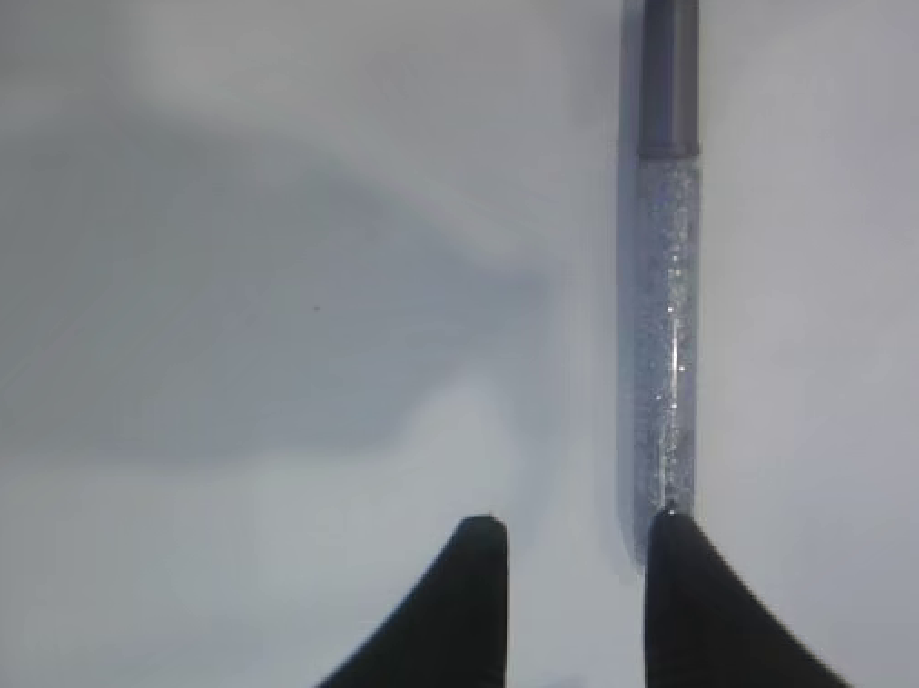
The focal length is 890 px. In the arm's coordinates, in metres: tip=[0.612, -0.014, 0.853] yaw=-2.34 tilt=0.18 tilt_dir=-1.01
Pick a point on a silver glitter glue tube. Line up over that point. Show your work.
Silver glitter glue tube: pixel (663, 267)
Where the gripper would land: (558, 410)
Offset right in the picture ≈ 0.022 m
Offset up in the picture ≈ 0.034 m
Picture right, in the arm's axes = (cos(yaw), sin(yaw)) = (cos(-2.34), sin(-2.34)) = (-0.696, -0.718)
Picture up, in the arm's axes = (-sin(yaw), cos(yaw)) = (0.718, -0.696)
Move = offset right * picture right + offset up * picture up = 0.022 * (-0.696, -0.718) + 0.034 * (0.718, -0.696) = (0.009, -0.039) m
Goal = tip + move = (0.612, -0.014) + (0.009, -0.039) = (0.621, -0.053) m
Length of the move = sqrt(0.009^2 + (-0.039)^2) = 0.040 m
Lined up before the move (within 0.02 m)? 0.040 >= 0.02, so no
